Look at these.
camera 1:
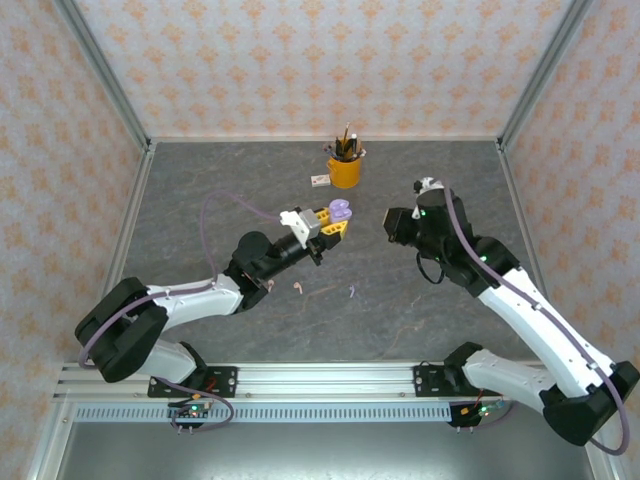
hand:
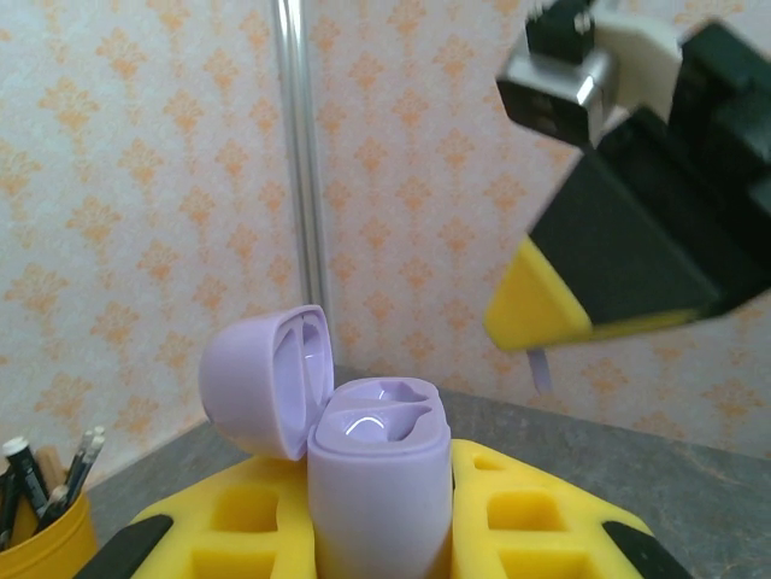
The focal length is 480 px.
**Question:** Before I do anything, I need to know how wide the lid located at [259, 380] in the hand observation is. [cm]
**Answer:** approx. 1.9 cm

